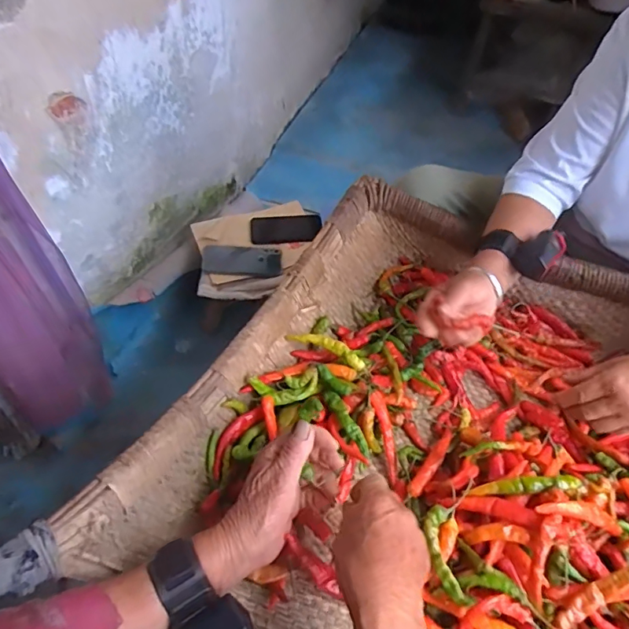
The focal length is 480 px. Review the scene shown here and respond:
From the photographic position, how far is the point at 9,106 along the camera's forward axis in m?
0.637

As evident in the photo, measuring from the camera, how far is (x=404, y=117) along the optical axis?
1.847 metres

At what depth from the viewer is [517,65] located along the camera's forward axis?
5.599 feet

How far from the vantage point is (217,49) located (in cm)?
107.9

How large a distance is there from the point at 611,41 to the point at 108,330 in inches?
39.06

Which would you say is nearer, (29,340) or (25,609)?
(25,609)

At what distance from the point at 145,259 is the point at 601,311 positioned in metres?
0.869

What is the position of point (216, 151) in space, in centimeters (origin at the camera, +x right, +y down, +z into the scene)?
(-24.3, -40.4, 119.9)

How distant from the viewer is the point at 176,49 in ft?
3.105

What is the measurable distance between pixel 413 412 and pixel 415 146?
1.311 metres

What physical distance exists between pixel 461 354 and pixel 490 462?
19.0 centimetres

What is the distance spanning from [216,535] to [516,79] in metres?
1.826

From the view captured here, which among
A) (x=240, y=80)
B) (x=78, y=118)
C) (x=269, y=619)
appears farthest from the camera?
(x=240, y=80)

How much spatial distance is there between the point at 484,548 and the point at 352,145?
1480mm

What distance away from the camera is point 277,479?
0.401 meters

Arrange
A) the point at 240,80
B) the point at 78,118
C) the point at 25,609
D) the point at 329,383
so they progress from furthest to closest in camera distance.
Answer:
1. the point at 240,80
2. the point at 78,118
3. the point at 329,383
4. the point at 25,609

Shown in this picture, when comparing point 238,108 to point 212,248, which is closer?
point 212,248

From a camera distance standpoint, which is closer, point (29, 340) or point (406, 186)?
point (29, 340)

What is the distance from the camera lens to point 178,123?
1030mm

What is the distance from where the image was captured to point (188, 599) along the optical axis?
14.56 inches

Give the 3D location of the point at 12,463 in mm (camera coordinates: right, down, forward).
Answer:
(-548, 270, 878)

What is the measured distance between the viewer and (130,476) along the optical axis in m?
0.433

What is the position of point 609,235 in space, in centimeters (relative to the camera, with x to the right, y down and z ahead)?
(42.1, -11.3, 69.1)
